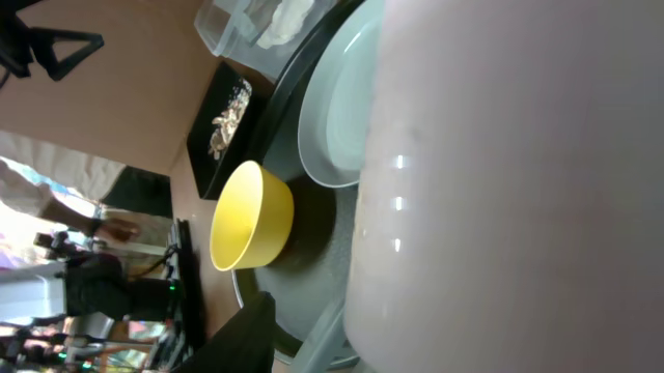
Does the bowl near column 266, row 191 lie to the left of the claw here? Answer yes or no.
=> yes
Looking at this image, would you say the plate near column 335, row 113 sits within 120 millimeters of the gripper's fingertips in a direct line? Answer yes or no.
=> no
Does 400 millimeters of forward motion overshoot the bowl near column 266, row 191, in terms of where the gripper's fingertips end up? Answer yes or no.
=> yes
